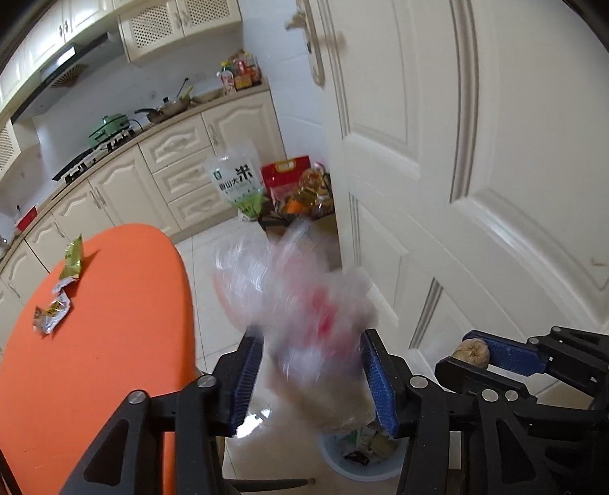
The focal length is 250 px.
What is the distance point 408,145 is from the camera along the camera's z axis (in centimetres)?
31.3

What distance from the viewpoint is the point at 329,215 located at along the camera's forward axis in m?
1.013

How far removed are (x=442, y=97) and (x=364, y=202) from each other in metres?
0.333

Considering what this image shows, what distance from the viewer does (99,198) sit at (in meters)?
1.178

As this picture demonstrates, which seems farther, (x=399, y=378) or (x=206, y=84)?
(x=206, y=84)

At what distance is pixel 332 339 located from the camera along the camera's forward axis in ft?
0.362

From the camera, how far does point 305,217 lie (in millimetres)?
1059

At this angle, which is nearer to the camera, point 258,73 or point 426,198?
point 426,198

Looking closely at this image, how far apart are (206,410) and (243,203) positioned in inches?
59.37

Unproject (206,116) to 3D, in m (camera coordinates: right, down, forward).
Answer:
(-0.547, -0.739, 1.216)

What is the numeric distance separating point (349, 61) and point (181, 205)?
1385 millimetres

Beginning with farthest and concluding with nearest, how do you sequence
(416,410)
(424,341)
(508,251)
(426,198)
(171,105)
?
(171,105)
(424,341)
(426,198)
(508,251)
(416,410)

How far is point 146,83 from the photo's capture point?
4.087ft

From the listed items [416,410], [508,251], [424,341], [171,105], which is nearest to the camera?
[416,410]

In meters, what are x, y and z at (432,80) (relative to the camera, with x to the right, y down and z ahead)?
(0.135, -0.185, 0.207)

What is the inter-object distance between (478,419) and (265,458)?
2.905 feet

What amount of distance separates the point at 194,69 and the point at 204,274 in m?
1.414

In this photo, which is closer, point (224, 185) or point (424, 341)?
point (424, 341)

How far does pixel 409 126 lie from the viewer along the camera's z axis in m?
0.290

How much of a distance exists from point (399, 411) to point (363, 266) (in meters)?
0.639

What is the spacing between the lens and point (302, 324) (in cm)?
11.2

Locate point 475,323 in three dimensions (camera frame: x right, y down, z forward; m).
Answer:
(0.217, 0.092, 0.260)

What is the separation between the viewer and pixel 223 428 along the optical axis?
0.192ft
